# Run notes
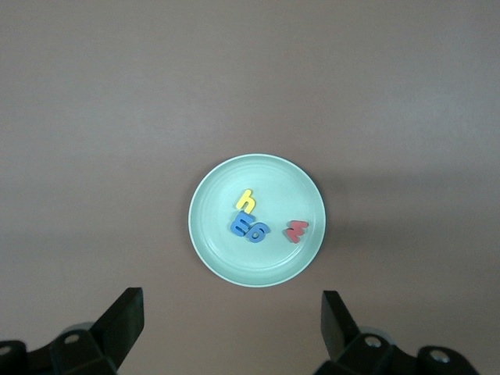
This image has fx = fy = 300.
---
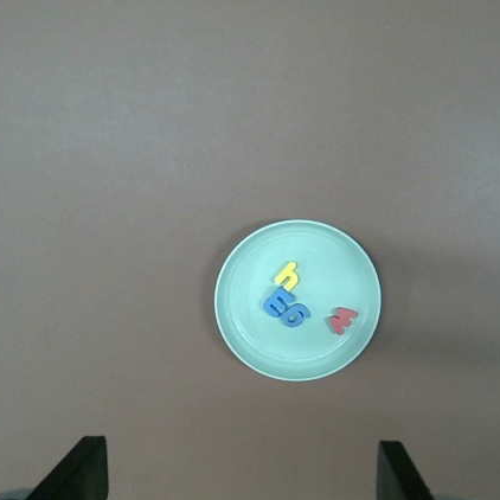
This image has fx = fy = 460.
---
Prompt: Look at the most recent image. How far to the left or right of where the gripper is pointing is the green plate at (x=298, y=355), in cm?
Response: 4.2 centimetres right.

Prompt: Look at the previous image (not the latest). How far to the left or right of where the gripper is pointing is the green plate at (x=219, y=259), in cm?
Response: 4.0 centimetres left.

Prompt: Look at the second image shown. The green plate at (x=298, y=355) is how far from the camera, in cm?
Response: 58.8 centimetres.

